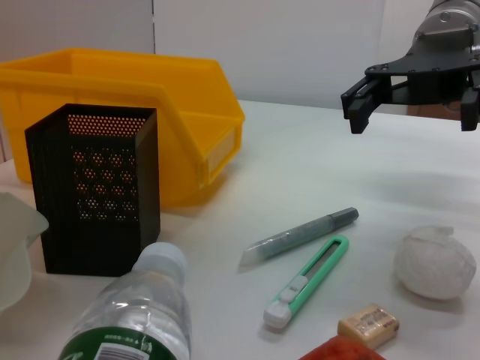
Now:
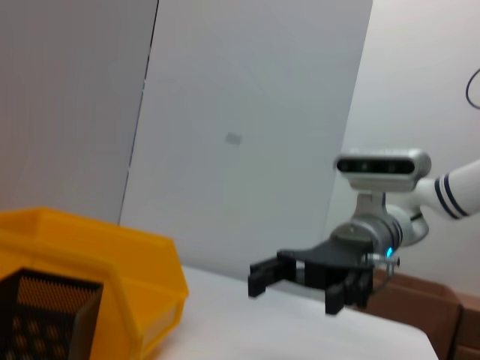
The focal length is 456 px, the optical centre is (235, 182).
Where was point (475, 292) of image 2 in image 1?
out of view
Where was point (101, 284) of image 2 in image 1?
[154, 110]
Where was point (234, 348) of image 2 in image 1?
[298, 165]
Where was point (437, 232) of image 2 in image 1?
out of view
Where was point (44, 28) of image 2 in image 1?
out of view
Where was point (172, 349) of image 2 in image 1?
[236, 173]
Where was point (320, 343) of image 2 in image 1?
[387, 151]
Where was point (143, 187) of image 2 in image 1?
[172, 17]
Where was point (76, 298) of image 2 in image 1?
[131, 127]
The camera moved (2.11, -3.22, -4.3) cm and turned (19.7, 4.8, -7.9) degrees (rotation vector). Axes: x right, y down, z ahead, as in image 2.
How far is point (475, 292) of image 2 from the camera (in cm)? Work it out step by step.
Same point in image 1: out of view, so can't triangulate
Depth by eye ≈ 292.9 cm
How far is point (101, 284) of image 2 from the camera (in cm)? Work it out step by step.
Same point in image 1: (154, 110)
Lens distortion: small
With the camera's turn undone = (154, 110) rotated by (-19.7, -4.8, 7.9) degrees = (114, 255)
Shift in y = 255 − 284 = -29 px
Pixels from centre = 255 − 182 = 73 px
Depth = (focal length × move down − pixels from centre × move ahead) ÷ shift = (456 × (-3.22) − 73 × (-4.3)) ÷ (-29) = (-1468.32 − (-313.9)) ÷ (-29) = -1154.42 ÷ (-29) = 39.8 cm
